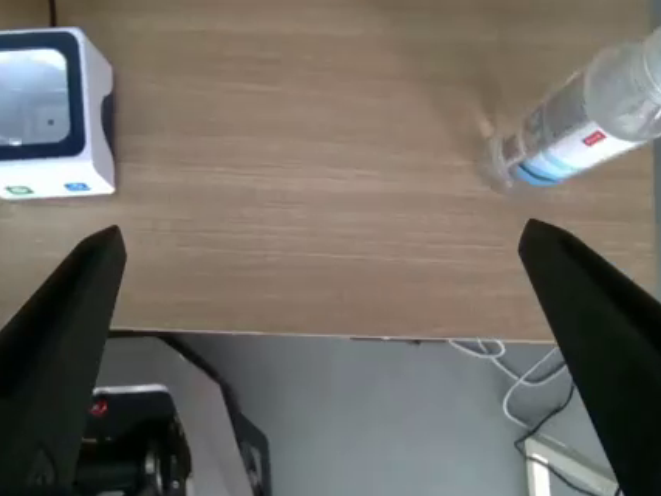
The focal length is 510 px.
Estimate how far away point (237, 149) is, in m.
0.421
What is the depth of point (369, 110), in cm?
42.5
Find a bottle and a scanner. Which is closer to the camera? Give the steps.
Bottle: at (613, 103), depth ~ 26.3 cm
Scanner: at (33, 115), depth ~ 36.1 cm
Compare the depths: 26.3 < 36.1
Answer: bottle
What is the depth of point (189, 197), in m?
0.416
